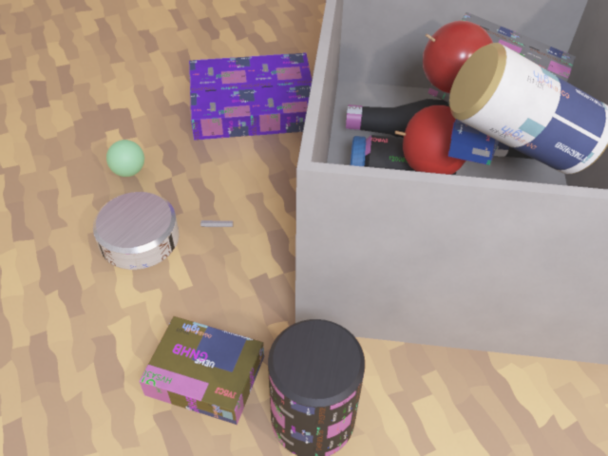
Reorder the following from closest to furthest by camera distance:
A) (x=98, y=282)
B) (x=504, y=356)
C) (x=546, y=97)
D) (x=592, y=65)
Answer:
(x=546, y=97), (x=504, y=356), (x=98, y=282), (x=592, y=65)

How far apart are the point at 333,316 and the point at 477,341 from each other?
13.7cm

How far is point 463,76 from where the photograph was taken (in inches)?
20.94

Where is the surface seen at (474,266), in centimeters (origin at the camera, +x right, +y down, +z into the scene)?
(13.7, 3.1, 52.2)

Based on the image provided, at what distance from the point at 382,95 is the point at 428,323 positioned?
373mm

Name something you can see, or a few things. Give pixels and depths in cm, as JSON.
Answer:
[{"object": "ball", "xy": [125, 158], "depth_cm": 72.8}, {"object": "can", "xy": [136, 230], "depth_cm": 66.2}]

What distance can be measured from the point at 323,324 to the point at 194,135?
1.230 feet

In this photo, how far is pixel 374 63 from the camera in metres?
0.848

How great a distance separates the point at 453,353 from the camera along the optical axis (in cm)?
61.6

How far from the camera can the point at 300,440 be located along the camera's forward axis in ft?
1.705

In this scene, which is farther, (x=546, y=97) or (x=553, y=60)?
(x=553, y=60)

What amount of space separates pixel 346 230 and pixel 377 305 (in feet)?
0.347

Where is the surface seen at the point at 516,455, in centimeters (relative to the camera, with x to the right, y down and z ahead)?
(18.2, 19.5, 55.5)

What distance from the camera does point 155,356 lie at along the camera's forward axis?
0.577m

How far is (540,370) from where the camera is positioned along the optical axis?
60.7 cm

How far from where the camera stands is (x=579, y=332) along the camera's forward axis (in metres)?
0.577

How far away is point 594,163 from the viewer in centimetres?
67.9

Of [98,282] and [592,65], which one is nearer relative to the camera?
[98,282]
